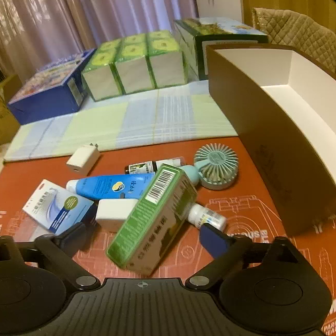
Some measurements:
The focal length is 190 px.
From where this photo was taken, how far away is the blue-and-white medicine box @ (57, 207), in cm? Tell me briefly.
24.9 cm.

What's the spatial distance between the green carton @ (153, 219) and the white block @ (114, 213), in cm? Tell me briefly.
Looks like 5.7 cm.

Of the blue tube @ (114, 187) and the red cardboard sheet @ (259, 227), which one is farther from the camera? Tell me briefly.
The blue tube, it's more distant.

